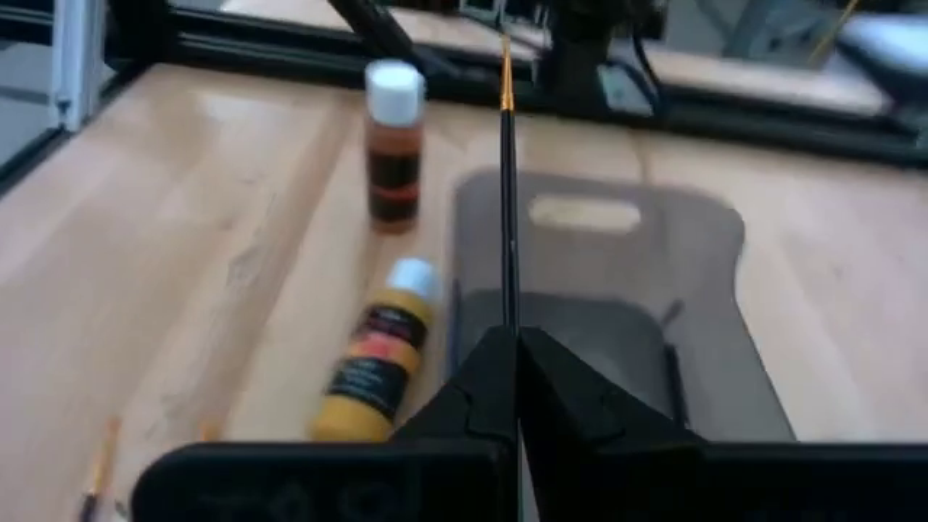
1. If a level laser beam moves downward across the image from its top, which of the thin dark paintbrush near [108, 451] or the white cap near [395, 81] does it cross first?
the white cap
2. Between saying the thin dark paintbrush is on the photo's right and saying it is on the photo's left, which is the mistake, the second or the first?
the first
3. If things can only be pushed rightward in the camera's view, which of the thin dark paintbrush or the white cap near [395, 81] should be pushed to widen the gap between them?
the white cap
